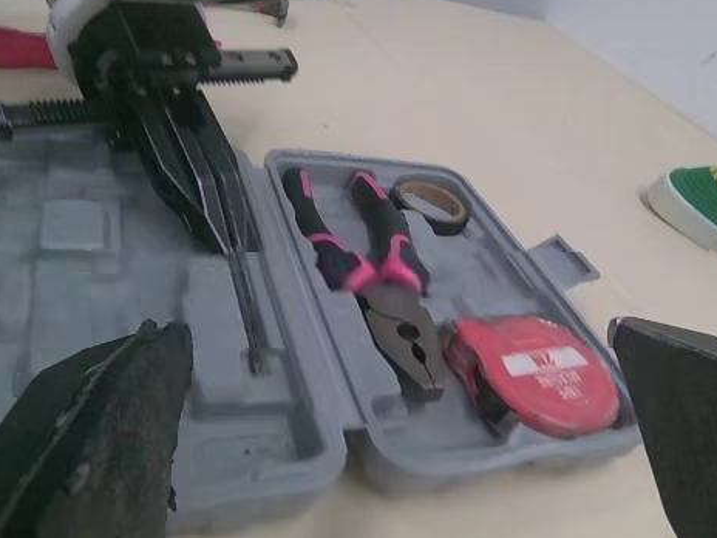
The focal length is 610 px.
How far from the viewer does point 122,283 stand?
0.695 feet

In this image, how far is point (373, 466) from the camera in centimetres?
18.6

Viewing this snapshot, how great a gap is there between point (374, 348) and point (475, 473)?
0.053 m

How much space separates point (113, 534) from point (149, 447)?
14mm

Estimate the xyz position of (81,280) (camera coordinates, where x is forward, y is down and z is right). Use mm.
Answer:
(209, 4, -94)

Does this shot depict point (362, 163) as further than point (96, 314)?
Yes

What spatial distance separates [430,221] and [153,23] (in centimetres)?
15.2

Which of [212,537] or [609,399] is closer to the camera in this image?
[212,537]

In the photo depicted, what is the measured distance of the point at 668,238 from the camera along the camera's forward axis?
41.2 cm

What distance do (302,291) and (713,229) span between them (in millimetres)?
342

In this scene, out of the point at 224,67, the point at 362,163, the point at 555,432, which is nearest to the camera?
the point at 555,432

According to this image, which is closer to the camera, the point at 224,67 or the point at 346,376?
the point at 346,376

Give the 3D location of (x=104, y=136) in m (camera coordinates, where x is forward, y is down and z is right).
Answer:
(0.271, -0.058, -0.112)

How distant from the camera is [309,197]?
28.3cm

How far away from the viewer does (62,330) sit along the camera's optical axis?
0.626 feet

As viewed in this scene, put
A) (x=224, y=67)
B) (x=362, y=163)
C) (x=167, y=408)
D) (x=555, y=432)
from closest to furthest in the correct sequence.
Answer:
(x=167, y=408) < (x=555, y=432) < (x=224, y=67) < (x=362, y=163)

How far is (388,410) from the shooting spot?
0.199m

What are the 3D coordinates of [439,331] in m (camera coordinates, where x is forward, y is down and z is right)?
(0.238, 0.024, 0.031)

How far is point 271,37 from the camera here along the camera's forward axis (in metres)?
0.519

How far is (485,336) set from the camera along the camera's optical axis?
23.4 cm

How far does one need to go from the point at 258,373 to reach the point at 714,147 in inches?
25.35

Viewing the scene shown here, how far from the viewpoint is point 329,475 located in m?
0.172

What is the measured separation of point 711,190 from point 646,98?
0.334 m
